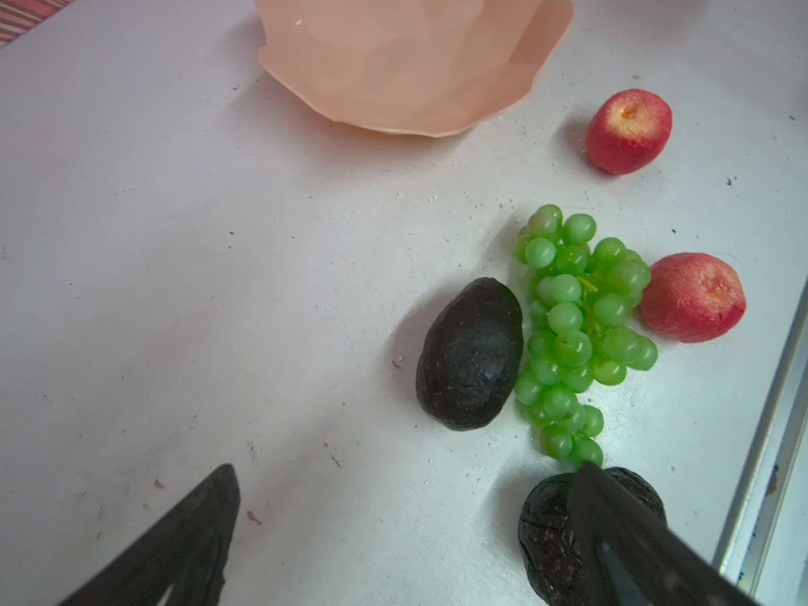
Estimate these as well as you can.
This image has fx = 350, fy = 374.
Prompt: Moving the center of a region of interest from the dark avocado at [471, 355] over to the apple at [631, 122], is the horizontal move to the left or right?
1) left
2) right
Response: 2) right

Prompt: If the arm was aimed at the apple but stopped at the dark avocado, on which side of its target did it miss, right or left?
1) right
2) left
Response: 2) left

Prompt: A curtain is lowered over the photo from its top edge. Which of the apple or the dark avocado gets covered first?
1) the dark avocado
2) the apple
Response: 2) the apple

